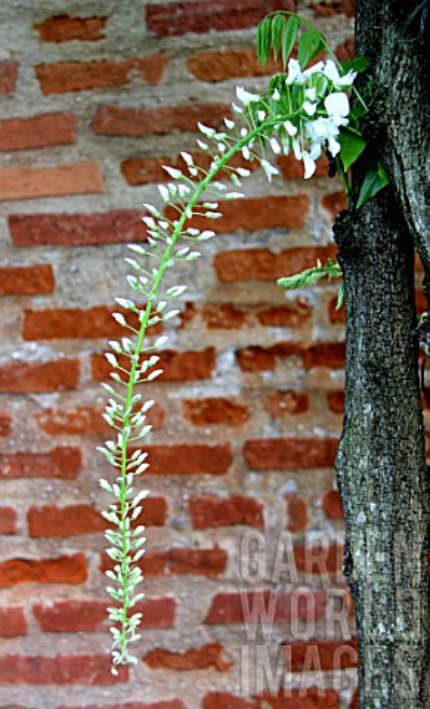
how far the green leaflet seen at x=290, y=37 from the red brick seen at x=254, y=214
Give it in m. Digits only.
0.62
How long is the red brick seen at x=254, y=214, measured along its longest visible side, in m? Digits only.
0.24
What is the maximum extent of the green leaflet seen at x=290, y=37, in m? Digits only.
0.06
